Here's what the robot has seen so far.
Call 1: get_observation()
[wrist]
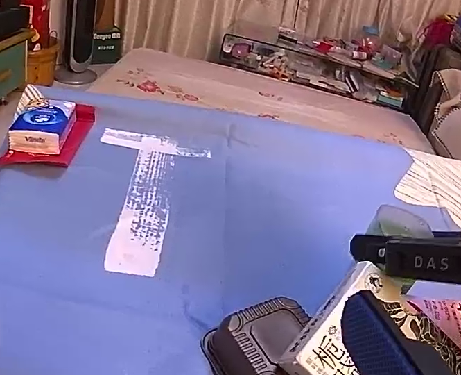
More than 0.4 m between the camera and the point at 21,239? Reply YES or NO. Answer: NO
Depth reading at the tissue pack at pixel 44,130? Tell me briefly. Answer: Maybe 0.38 m.
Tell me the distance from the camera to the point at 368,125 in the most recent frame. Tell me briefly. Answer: Depth: 2.20 m.
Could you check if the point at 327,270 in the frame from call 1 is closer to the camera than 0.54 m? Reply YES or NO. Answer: YES
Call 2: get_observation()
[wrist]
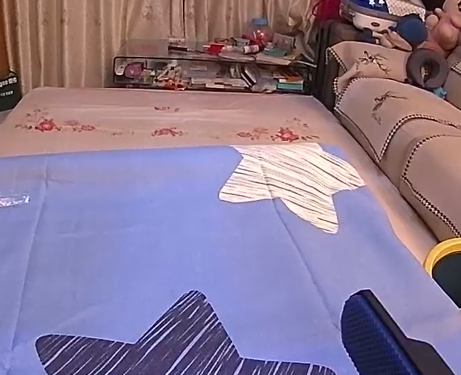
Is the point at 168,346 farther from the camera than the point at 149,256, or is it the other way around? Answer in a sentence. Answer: The farther one is the point at 149,256.
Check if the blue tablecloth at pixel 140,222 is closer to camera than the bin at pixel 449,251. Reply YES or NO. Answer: YES
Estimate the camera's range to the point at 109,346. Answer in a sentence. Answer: I'd estimate 0.30 m.
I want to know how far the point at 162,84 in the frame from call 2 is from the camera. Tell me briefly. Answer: 2.57 m or so.
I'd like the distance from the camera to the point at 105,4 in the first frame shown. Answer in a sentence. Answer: That's 2.52 m.
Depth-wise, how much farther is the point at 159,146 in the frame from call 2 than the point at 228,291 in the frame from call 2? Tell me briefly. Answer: Approximately 1.47 m.
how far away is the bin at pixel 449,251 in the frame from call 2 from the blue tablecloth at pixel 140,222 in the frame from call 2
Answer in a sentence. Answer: I get 0.43 m.
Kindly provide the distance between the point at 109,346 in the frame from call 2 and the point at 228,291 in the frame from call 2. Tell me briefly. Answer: About 0.12 m.
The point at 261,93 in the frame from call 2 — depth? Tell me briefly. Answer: 2.59 m or so.
